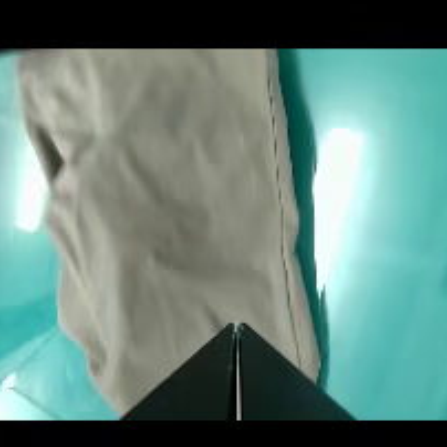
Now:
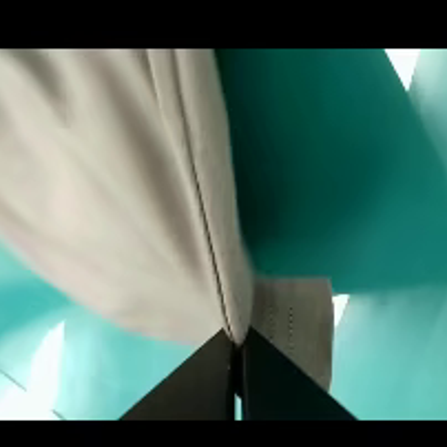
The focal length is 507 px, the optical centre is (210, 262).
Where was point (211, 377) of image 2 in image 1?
on the gripper
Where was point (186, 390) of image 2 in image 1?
on the gripper
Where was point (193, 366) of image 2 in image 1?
on the gripper
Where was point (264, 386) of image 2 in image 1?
on the gripper
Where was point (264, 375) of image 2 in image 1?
on the gripper
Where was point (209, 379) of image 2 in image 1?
on the gripper
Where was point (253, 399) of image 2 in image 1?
on the gripper
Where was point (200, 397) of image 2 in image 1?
on the gripper
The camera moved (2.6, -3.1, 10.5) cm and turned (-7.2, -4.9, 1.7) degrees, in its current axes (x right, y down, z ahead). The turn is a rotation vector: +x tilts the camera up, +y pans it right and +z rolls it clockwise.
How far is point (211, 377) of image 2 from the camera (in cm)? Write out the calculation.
In image 1: it moves with the camera, so can't triangulate
Depth by eye ~ 12.4 cm
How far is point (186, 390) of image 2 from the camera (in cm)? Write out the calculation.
In image 1: it moves with the camera, so can't triangulate
Depth by eye ~ 11.7 cm
